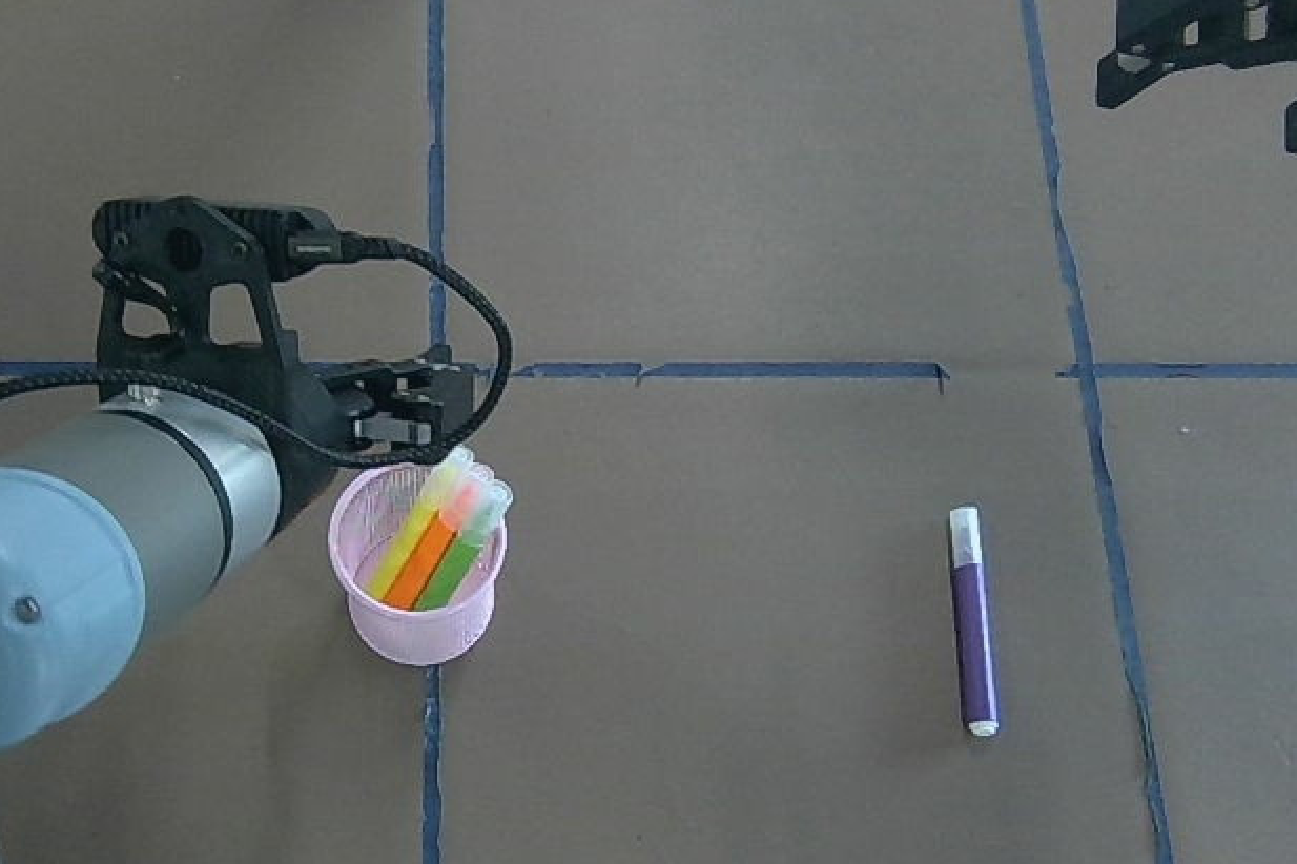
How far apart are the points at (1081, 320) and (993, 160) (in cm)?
12.4
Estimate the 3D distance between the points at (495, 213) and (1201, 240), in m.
0.45
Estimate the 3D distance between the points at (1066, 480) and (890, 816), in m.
0.24
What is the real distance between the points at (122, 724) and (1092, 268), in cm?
65.6
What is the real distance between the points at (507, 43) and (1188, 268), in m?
0.46
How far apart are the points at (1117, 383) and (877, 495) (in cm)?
17.1
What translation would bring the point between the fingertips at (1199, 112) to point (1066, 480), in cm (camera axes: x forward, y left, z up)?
25.5, -4.8, -14.4
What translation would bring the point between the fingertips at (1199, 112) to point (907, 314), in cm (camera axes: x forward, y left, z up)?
29.4, 3.6, -3.9
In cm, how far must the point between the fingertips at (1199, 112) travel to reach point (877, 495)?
29.9
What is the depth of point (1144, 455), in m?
0.88
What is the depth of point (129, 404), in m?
0.48
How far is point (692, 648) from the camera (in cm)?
83.6
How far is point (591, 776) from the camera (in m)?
0.81
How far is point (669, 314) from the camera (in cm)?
91.2
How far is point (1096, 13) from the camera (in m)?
0.99
